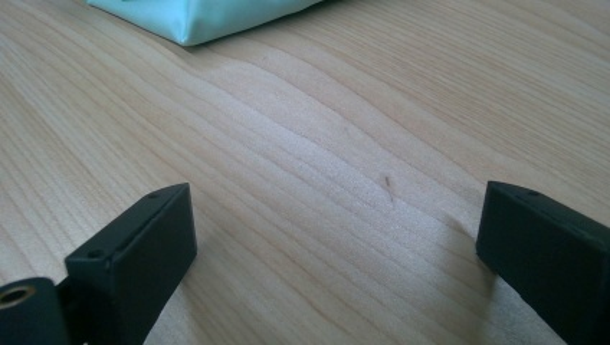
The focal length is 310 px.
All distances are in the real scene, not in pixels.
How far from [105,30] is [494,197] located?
174mm

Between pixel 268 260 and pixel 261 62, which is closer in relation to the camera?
pixel 268 260

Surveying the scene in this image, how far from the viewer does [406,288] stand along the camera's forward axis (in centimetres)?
9.4

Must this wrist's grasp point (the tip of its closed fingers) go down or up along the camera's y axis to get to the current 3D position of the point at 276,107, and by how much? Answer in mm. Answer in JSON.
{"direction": "up", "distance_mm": 32}

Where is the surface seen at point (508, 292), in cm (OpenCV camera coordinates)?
(6.1, 3.6, 9.3)

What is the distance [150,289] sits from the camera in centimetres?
6.3

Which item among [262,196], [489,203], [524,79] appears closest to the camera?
[489,203]

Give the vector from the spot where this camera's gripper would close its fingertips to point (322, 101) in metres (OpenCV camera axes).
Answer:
(-0.001, -0.035, 0.013)

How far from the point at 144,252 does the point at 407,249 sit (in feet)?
0.245

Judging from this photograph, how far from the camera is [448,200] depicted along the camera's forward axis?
0.349 ft

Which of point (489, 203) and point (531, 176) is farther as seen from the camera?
point (531, 176)

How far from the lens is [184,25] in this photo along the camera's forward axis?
0.130m

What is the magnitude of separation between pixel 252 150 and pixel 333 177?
31 millimetres

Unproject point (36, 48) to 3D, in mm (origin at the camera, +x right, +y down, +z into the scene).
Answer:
(-122, -57, 142)

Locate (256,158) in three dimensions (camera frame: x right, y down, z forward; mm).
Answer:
(-17, -5, 114)

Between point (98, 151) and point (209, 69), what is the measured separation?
5.4 centimetres

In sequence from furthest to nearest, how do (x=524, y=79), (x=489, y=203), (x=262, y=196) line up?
(x=524, y=79) > (x=262, y=196) > (x=489, y=203)

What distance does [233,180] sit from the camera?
0.110m

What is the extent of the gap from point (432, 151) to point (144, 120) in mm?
111

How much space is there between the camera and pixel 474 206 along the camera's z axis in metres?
0.105

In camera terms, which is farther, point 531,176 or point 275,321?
point 531,176

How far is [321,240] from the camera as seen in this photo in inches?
3.95

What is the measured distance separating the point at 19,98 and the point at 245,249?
0.383ft

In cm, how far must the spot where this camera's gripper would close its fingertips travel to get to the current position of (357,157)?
1.6

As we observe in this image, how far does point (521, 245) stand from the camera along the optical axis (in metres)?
0.070

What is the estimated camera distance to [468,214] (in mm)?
104

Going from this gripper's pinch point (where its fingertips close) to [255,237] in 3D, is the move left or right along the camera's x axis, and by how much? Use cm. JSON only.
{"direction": "left", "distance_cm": 2.5}
